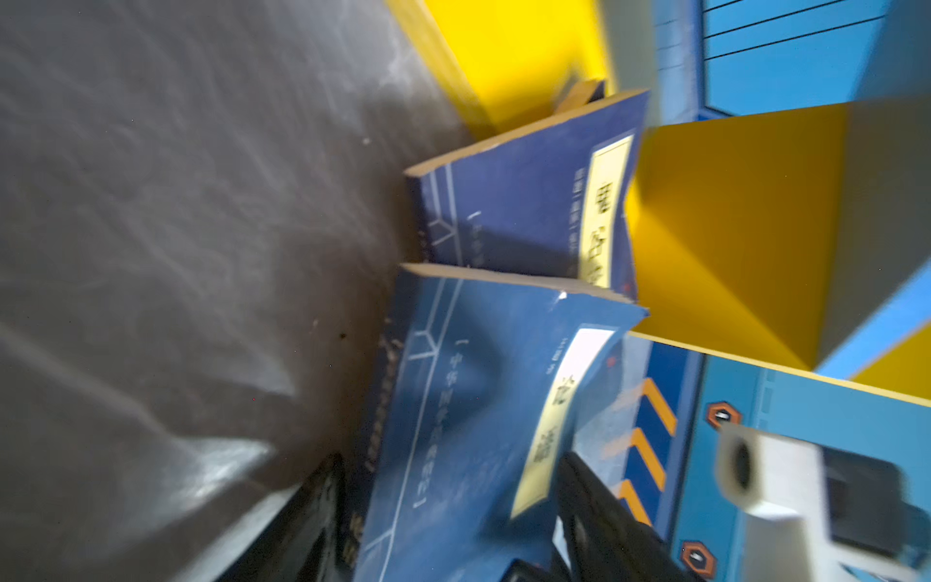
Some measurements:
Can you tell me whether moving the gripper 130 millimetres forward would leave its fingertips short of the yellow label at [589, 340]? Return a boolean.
False
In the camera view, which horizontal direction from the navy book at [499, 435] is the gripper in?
Left
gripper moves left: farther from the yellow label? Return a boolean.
True
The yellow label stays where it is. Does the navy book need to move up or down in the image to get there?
Up
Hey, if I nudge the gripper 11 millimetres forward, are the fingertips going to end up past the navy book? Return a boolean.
False
